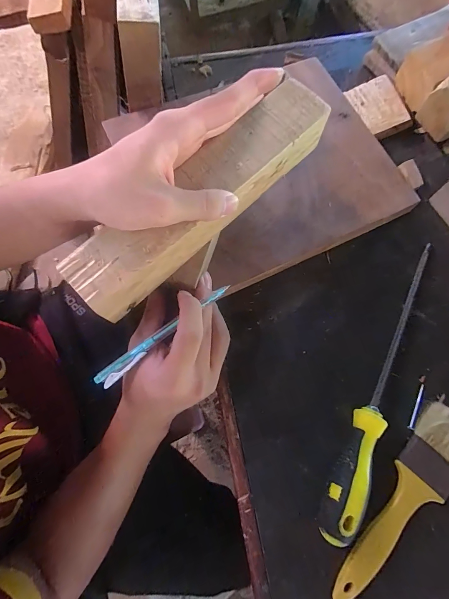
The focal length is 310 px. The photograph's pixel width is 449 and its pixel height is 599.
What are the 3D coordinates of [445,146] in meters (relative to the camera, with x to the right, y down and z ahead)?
(0.252, -0.175, 0.354)

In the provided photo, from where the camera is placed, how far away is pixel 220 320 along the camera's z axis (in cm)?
27.4

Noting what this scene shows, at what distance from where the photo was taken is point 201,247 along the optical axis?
0.873 ft

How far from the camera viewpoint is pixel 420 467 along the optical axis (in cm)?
26.1

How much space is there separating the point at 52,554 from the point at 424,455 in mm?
357

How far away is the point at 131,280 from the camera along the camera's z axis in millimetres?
217

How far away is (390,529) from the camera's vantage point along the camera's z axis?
0.813ft

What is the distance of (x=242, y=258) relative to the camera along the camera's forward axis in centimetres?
30.0

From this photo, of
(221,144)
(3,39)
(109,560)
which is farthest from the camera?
(3,39)

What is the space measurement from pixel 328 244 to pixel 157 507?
545 mm

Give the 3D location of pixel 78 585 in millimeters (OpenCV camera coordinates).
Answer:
(-144, 280, 305)

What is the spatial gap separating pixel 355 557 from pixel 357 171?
35.0 cm

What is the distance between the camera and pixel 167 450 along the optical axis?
2.163 ft

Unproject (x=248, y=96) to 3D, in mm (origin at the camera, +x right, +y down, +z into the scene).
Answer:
(16, -136, 207)

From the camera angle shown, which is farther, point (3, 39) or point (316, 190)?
point (3, 39)

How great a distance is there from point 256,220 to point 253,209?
1.2 cm

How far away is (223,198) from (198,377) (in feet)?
0.451

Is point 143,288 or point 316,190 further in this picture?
point 316,190

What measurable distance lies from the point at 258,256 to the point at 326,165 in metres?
0.123

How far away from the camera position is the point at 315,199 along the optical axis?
0.317 metres

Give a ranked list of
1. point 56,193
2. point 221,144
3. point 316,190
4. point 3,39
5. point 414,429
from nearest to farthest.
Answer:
point 56,193 < point 221,144 < point 414,429 < point 316,190 < point 3,39

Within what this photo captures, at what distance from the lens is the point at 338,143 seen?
328mm

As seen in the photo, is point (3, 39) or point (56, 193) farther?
point (3, 39)
